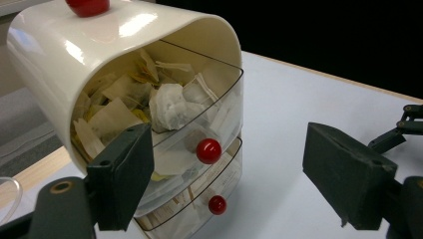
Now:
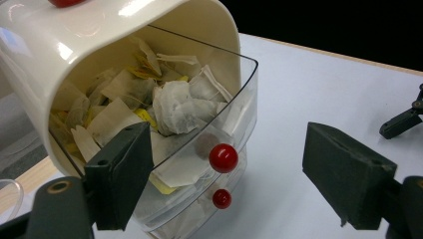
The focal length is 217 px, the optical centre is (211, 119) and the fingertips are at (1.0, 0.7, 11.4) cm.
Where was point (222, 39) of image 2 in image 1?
[225, 54]
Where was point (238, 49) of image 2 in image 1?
[240, 63]
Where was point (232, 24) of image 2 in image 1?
[236, 41]
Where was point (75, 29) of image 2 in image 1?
[95, 37]
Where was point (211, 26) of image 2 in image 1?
[215, 42]
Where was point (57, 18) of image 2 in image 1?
[79, 26]
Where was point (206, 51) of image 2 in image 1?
[200, 60]
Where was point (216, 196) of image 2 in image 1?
[212, 202]
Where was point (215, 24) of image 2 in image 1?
[221, 40]
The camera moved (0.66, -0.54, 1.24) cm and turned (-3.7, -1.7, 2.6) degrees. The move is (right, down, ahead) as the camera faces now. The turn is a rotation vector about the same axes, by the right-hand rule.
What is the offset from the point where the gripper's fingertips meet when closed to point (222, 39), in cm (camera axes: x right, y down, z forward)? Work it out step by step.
Match in image 1: (225, 54)
Lens distortion: small
Corrected for the turn = (225, 54) rotated by (3.7, 1.7, -2.6) degrees = (228, 38)
Shift in x = 228 - 222 = 6 px, too small to triangulate
Estimated depth ~ 15.3 cm
Right of the camera = (x - centre x) * depth / focal length = (222 - 211) * 15.3 / 217 = 0.8 cm
Down from the camera = (y - centre y) * depth / focal length = (39 - 119) * 15.3 / 217 = -5.6 cm
Offset = (right, down, depth) - fingertips = (0.8, -5.6, 15.3) - (1.0, 0.7, 11.4) = (-0.2, -6.3, 3.9) cm
Is that point where the fingertips would close? no
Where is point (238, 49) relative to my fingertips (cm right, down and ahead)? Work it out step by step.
Match in image 1: (240, 63)
Lens distortion: small
Corrected for the turn = (240, 63) rotated by (3.7, 1.7, -2.6) degrees = (244, 46)
Shift in x = 244 - 238 = 6 px, too small to triangulate
Estimated depth ~ 14.7 cm
Right of the camera = (x - centre x) * depth / focal length = (238 - 211) * 14.7 / 217 = 1.8 cm
Down from the camera = (y - centre y) * depth / focal length = (49 - 119) * 14.7 / 217 = -4.7 cm
Offset = (right, down, depth) - fingertips = (1.8, -4.7, 14.7) - (1.0, 0.7, 11.4) = (0.8, -5.4, 3.3) cm
Is that point where the fingertips would close? no
